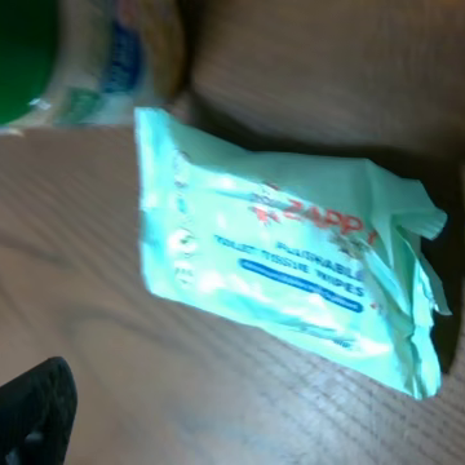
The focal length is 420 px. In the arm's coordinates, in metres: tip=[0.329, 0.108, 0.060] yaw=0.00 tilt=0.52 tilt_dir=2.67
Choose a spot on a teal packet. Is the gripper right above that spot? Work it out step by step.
Teal packet: pixel (282, 234)
Going straight down, the gripper lands at: (341, 311)
Gap right in the image ≈ -0.021 m
Gap up in the image ≈ 0.024 m
Image right, in the arm's axes = (cos(yaw), sin(yaw)) = (cos(0.00), sin(0.00)) = (1.000, 0.000)
Image up, in the arm's axes = (-sin(yaw), cos(yaw)) = (0.000, 1.000)
Move = gap right × image right + gap up × image up = -0.021 × (1.000, 0.000) + 0.024 × (0.000, 1.000) = (-0.021, 0.024) m
New position = tip + move = (0.329, 0.108) + (-0.021, 0.024) = (0.308, 0.132) m
Length of the move = √((-0.021)² + 0.024²) = 0.032 m
Lined up (within 0.02 m)? 0.032 ≥ 0.02, so no
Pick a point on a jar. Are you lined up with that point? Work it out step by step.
Jar: pixel (9, 63)
Going straight down, the gripper lands at: (341, 311)
Gap right in the image ≈ -0.081 m
Gap up in the image ≈ 0.075 m
Image right, in the arm's axes = (cos(yaw), sin(yaw)) = (cos(0.00), sin(0.00)) = (1.000, 0.000)
Image up, in the arm's axes = (-sin(yaw), cos(yaw)) = (0.000, 1.000)
Move = gap right × image right + gap up × image up = -0.081 × (1.000, 0.000) + 0.075 × (0.000, 1.000) = (-0.081, 0.075) m
New position = tip + move = (0.329, 0.108) + (-0.081, 0.075) = (0.248, 0.183) m
Length of the move = √((-0.081)² + 0.075²) = 0.110 m
Lined up (within 0.02 m)? 0.110 ≥ 0.02, so no
